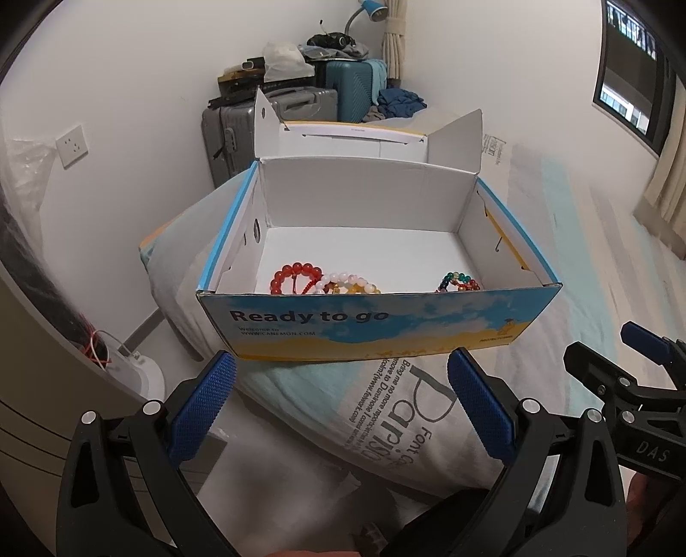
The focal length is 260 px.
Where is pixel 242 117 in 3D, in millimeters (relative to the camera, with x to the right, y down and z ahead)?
(-268, -445, 577)

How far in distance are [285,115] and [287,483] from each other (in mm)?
1106

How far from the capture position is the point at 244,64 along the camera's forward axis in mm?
572

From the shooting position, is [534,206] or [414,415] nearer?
[414,415]

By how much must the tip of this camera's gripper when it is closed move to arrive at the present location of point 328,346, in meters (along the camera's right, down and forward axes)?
(-0.012, 0.026, 0.114)

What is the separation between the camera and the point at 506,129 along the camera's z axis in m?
0.930

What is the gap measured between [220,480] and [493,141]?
161.6 centimetres

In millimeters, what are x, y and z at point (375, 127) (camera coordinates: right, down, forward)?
(78, -350, 523)

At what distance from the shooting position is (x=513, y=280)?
0.284 metres

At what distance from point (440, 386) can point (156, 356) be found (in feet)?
3.236

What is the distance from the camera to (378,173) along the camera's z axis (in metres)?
0.353

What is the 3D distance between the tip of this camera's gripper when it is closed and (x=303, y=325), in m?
0.087

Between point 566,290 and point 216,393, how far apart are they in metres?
0.551

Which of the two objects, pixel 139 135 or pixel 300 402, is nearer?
pixel 300 402

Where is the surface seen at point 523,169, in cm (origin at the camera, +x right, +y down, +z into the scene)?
(70.5, -43.4, 77.1)

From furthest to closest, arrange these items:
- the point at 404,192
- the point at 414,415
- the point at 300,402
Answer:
the point at 404,192 → the point at 300,402 → the point at 414,415

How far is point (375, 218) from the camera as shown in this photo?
41.0 centimetres

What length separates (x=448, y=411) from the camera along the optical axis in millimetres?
245

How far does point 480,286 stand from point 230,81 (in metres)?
0.908

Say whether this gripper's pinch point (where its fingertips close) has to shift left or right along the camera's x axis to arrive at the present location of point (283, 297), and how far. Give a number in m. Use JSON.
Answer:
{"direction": "left", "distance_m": 0.040}

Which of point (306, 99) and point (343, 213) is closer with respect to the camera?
point (343, 213)

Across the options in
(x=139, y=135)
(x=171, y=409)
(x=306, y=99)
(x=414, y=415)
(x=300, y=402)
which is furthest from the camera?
(x=306, y=99)

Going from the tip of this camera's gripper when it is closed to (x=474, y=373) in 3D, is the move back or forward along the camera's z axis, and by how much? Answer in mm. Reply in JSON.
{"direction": "back", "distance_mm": 46}

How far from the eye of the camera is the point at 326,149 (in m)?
0.530

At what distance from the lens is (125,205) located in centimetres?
58.7

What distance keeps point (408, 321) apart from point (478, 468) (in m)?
0.200

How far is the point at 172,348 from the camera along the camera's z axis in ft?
2.721
